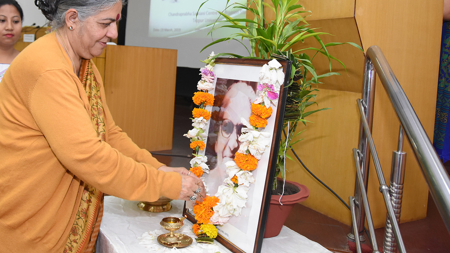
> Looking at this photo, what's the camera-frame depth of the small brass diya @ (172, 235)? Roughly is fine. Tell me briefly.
5 ft.
